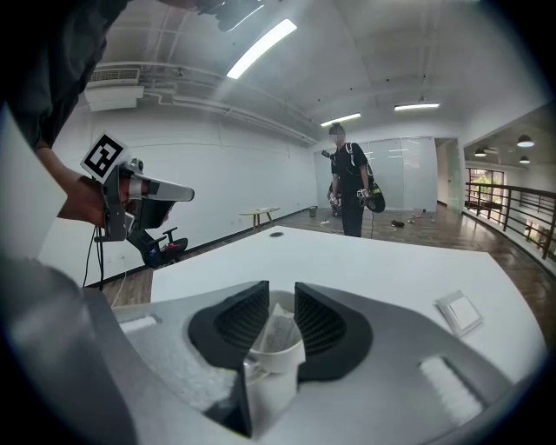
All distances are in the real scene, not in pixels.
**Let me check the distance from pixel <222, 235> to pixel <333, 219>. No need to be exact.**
approx 272 cm

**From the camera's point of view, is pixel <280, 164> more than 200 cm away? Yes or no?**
yes

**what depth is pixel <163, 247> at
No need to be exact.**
Roughly 134 cm.

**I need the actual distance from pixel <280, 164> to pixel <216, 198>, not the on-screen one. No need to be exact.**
About 218 cm.

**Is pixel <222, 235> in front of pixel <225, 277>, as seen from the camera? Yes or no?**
no

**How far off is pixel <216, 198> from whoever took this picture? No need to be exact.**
Roughly 253 cm from the viewpoint.

